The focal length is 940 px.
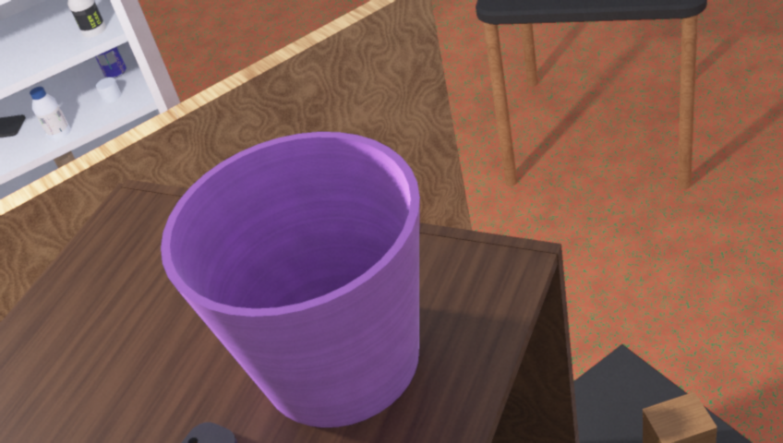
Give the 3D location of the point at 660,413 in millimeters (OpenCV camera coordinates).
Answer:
(234, 167, 819)

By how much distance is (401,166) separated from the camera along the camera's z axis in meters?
0.32

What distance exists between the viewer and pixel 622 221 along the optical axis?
200.8cm

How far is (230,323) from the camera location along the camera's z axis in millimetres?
290

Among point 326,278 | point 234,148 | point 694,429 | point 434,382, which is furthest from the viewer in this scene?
point 234,148

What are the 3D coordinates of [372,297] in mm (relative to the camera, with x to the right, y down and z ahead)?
(-6, 24, 291)

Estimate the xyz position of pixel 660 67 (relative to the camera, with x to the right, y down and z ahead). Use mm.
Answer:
(678, -387, 2371)

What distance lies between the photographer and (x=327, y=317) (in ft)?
0.94

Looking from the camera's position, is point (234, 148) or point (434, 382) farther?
point (234, 148)

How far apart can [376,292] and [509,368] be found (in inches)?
3.15

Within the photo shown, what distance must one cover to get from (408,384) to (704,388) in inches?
57.20

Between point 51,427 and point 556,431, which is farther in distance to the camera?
point 556,431

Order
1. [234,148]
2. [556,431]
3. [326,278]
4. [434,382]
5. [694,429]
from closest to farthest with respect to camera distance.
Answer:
[434,382]
[326,278]
[556,431]
[694,429]
[234,148]

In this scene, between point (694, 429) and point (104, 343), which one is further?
point (694, 429)

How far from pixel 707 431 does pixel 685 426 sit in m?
0.02

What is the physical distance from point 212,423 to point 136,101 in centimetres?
178.1

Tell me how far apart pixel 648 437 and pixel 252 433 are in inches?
22.56

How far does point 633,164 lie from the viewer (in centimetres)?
213.0

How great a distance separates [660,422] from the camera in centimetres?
81.2

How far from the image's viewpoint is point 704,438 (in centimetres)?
80.6

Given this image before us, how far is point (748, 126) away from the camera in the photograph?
2.15 m

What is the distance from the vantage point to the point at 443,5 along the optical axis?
278.6 centimetres

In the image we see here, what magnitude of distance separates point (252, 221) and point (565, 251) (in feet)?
5.50
